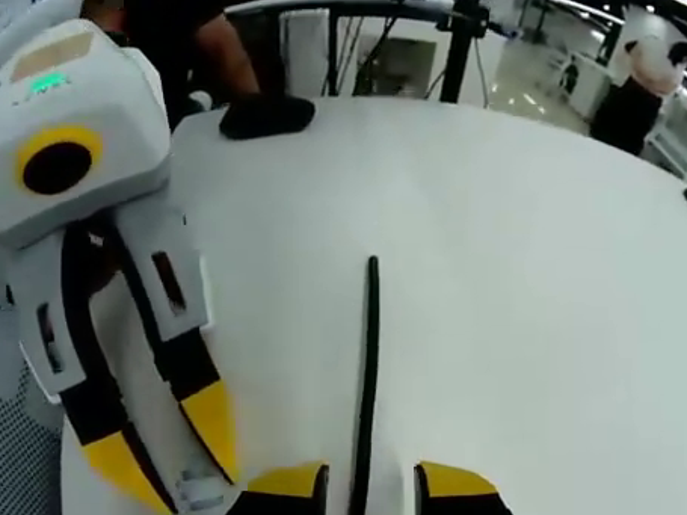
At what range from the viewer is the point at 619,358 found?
0.521 feet

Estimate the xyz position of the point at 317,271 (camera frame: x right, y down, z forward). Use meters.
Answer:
(-0.016, 0.008, 0.199)

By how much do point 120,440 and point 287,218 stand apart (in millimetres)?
179

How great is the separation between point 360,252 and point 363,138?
0.509 ft

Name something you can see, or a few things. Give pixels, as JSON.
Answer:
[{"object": "cable", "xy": [370, 360]}]

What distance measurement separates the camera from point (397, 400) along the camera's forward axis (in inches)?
5.80

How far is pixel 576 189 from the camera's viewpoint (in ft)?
0.948

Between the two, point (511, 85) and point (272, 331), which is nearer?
point (272, 331)

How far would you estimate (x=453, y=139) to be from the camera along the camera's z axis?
0.320 m

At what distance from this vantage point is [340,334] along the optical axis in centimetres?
17.2

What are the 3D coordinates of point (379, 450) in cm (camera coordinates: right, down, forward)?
(1.7, 9.1, 13.1)

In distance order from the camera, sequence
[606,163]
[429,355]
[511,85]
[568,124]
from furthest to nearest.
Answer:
[511,85] > [568,124] > [606,163] > [429,355]

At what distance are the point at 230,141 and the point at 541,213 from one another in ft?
1.028

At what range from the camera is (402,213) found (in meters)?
0.235

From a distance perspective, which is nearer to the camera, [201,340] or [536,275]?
[201,340]

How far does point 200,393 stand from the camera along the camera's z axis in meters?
0.111

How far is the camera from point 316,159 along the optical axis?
0.922 feet

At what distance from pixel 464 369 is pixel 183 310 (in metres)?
0.144
